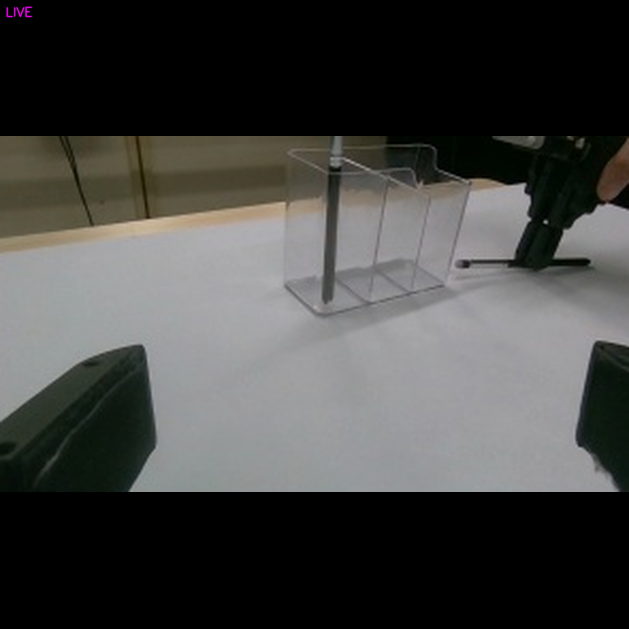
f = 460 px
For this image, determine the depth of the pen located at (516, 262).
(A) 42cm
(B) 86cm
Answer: (A)
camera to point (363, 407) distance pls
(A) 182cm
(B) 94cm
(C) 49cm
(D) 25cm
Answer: (D)
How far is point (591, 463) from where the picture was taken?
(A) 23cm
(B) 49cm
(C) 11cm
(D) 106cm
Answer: (A)
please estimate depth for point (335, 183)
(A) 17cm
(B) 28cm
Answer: (B)
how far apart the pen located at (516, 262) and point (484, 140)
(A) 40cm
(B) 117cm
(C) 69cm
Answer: (B)
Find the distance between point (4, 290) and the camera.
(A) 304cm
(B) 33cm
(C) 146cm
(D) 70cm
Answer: (B)
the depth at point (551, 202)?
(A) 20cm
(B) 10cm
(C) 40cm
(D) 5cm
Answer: (C)
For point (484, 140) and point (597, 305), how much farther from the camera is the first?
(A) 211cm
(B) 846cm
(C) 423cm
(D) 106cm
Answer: (D)
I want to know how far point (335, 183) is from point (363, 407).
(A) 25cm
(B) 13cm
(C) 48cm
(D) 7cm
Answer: (B)
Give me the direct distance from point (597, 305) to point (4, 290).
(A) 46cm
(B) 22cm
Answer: (A)
